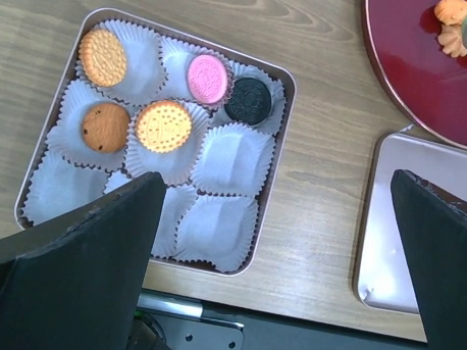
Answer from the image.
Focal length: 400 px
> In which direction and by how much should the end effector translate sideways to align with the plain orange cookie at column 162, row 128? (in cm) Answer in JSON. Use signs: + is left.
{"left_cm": 9.6}
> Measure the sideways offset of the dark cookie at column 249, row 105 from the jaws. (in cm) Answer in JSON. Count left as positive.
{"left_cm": 2.6}
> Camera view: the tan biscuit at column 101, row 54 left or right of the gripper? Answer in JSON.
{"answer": "left"}
